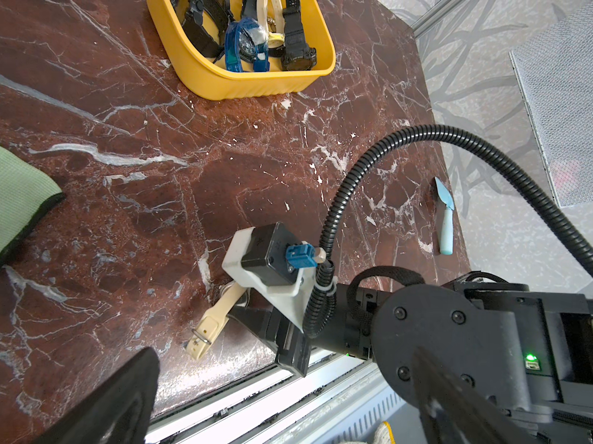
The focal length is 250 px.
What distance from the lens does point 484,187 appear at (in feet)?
2.363

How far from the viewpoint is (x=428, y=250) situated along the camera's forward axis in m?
0.576

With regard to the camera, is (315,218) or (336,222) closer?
(336,222)

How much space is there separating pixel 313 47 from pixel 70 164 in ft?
1.193

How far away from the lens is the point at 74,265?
7.98 inches

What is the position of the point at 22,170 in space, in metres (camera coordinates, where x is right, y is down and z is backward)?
(-0.213, -0.038, -0.184)

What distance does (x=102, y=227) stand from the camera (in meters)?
0.219

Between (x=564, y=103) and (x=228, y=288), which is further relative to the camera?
(x=564, y=103)

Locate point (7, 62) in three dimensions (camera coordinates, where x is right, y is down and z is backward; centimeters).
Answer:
(-24.4, -12.7, -20.0)

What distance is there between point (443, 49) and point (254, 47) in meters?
0.725

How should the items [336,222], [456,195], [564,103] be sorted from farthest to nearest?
[456,195], [564,103], [336,222]

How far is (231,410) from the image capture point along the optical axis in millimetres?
261

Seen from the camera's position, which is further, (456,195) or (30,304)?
(456,195)

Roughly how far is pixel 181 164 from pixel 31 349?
191mm

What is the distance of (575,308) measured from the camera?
16.2 centimetres

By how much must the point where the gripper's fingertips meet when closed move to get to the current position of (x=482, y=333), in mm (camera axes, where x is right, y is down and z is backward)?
(95, 1, -31)

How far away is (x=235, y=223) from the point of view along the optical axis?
0.300 meters

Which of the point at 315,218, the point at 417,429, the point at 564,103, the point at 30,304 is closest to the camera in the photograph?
the point at 30,304

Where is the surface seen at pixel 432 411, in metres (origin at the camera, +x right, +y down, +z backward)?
(0.045, 0.059, -0.085)

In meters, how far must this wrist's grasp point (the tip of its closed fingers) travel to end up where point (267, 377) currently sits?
0.228

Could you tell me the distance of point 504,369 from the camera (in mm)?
121

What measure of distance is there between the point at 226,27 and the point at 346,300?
0.349 meters

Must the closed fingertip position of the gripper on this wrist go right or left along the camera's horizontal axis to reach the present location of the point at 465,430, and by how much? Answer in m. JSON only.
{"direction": "right", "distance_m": 0.049}

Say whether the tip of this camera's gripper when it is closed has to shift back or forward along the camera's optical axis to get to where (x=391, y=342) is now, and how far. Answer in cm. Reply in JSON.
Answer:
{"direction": "forward", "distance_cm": 4.0}

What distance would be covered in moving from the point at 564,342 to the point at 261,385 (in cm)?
25.9

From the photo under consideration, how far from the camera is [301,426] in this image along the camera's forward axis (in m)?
0.298

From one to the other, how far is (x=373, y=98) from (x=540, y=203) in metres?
0.485
